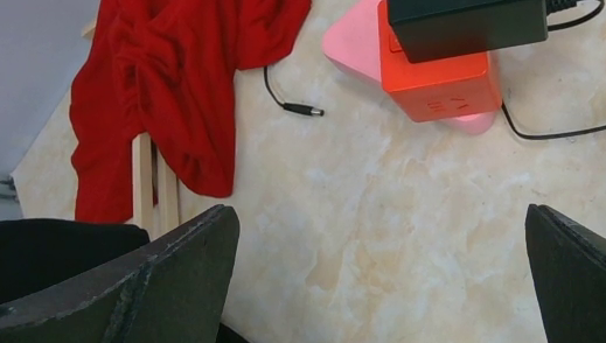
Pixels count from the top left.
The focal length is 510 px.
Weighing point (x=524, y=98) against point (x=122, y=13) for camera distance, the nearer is point (x=524, y=98).
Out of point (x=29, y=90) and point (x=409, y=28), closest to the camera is point (x=409, y=28).
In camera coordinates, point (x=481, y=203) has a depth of 32.3 centimetres.
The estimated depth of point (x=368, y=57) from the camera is 34.7 centimetres.
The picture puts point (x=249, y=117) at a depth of 48.1 centimetres.
